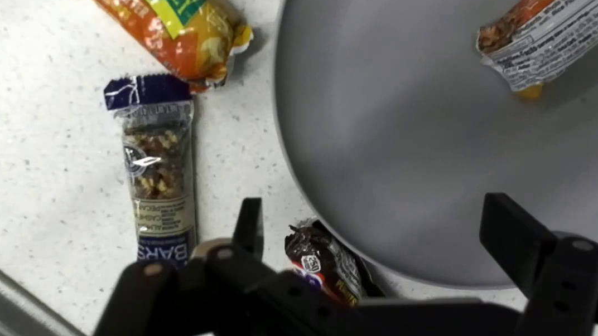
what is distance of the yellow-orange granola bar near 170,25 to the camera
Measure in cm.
18.7 centimetres

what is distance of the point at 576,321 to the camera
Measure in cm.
7.9 centimetres

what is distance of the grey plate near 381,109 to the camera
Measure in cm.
22.8 centimetres

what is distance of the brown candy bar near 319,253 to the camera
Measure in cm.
23.5 centimetres

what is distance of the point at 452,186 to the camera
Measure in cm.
24.7 centimetres

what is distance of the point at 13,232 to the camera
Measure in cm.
25.2 centimetres

